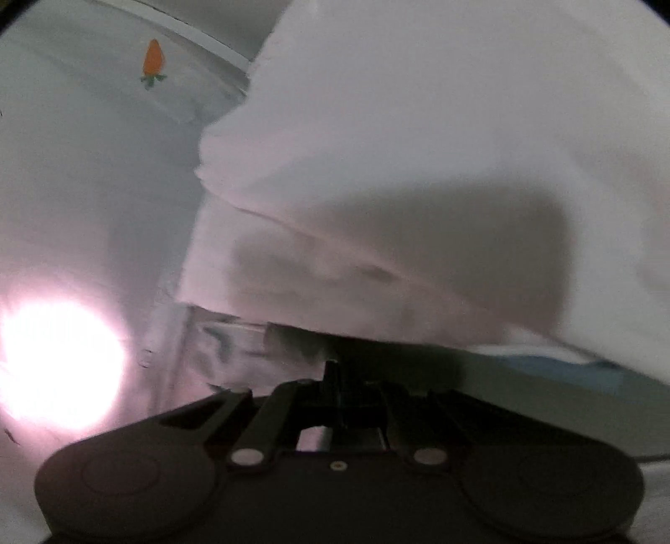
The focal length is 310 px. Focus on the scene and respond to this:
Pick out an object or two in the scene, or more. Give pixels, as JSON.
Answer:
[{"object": "pale strip", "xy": [197, 38]}]

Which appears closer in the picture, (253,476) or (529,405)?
(253,476)

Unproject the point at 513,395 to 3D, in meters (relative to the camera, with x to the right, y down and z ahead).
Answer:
(0.069, 0.043, 0.106)

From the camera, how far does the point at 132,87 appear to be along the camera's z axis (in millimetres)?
270

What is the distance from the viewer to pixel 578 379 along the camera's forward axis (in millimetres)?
86

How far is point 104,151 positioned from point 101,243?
0.121 m

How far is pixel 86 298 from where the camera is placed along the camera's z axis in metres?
0.309

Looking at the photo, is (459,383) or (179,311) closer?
(459,383)

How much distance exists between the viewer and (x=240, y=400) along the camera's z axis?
8.1cm

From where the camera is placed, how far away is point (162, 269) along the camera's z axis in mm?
380

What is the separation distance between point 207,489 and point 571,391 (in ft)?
0.391

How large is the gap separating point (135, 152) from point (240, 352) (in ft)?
0.987

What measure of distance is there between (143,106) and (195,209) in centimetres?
16.9

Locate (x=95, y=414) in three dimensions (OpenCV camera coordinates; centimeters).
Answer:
(-37.1, 18.9, 33.0)

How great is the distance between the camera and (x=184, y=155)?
352mm

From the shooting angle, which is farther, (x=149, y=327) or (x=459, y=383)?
(x=149, y=327)

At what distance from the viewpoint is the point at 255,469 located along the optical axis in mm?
51

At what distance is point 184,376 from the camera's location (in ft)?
1.091
